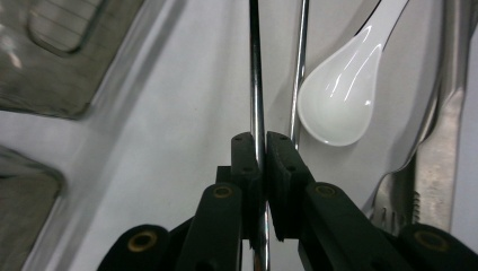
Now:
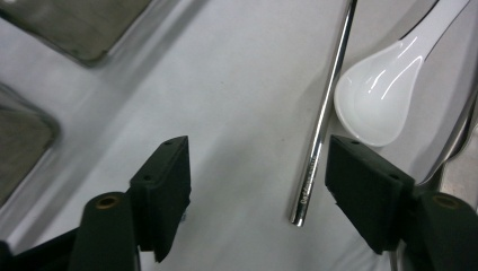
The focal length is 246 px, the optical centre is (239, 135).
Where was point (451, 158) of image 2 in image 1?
[425, 140]
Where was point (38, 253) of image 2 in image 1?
on the gripper
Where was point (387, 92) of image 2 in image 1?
[350, 88]
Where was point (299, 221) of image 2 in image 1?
hidden
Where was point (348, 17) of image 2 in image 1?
[304, 21]
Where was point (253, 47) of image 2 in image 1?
[218, 71]
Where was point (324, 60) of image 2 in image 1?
[287, 68]
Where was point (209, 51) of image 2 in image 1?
[178, 83]
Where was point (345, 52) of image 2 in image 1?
[305, 57]
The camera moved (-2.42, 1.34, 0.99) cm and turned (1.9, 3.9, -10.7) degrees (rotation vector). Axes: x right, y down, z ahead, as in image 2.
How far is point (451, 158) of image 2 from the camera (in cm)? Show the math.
In image 1: (425, 140)
Lens distortion: small
Corrected for the turn = (425, 140) rotated by (-1.9, -3.9, 10.7) degrees = (396, 179)
Parallax in x = 396 - 451 = -55 px
Pixels from centre = 396 - 239 = 157 px
Depth = (focal length · move right - pixels from centre · move ahead) / parallax = (246 · (-2.42) - 157 · 0.99) / (-55) = (-595.32 - 155.43) / (-55) = -750.75 / (-55) = 13.7 cm
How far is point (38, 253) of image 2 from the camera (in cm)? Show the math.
In image 1: it moves with the camera, so can't triangulate
Depth by eye ≈ 5.7 cm
